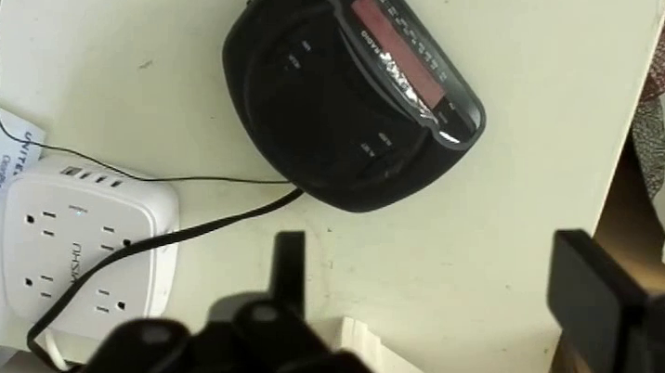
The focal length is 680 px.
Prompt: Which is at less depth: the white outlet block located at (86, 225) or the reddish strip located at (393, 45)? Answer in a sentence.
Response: It's the reddish strip.

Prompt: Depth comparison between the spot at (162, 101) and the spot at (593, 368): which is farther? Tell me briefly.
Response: Farther: the spot at (162, 101)

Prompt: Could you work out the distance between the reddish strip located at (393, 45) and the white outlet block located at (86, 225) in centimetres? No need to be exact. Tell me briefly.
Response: About 21 centimetres, straight-line.

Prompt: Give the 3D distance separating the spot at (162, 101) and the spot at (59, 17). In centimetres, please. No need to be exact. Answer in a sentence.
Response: It comes to 8 centimetres.

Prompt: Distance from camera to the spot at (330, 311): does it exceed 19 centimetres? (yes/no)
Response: yes

